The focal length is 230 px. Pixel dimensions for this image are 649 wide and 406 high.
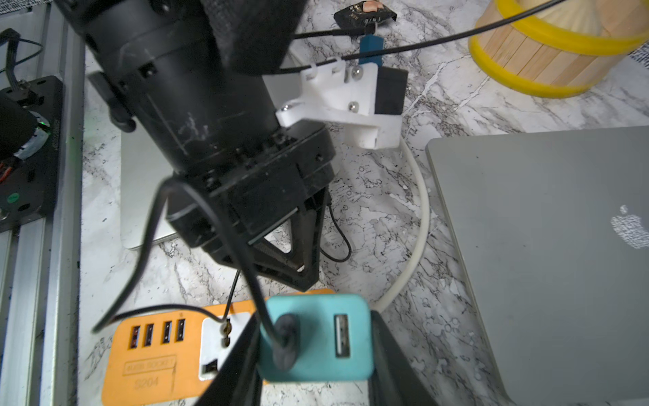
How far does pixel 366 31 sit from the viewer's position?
0.334 meters

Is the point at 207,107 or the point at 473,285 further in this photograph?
the point at 473,285

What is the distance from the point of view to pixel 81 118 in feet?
0.895

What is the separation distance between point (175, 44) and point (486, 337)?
0.822 feet

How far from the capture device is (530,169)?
0.239 meters

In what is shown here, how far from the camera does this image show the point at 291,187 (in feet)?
0.281

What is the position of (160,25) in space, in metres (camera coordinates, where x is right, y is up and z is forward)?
(-0.053, 0.053, 0.070)

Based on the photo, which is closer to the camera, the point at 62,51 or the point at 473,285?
the point at 473,285

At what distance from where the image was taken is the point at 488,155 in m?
0.242

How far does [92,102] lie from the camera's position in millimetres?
285

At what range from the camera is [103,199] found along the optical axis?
23.0 centimetres

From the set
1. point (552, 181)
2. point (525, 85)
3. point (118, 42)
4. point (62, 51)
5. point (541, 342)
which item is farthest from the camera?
point (62, 51)

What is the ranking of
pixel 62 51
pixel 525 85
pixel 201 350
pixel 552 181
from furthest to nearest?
pixel 62 51
pixel 525 85
pixel 552 181
pixel 201 350

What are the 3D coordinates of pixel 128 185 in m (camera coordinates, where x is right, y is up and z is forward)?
(-0.201, 0.017, 0.225)

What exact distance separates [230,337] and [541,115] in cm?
39.6

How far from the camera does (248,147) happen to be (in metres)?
0.092

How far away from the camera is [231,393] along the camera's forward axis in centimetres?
6.1

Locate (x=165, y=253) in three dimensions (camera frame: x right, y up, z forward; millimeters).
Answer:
(-149, -44, 209)

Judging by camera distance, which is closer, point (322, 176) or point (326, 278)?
point (322, 176)

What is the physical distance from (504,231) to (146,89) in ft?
0.887

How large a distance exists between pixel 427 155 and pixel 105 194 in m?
0.345

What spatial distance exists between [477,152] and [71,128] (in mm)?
465

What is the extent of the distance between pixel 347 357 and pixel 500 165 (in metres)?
0.249
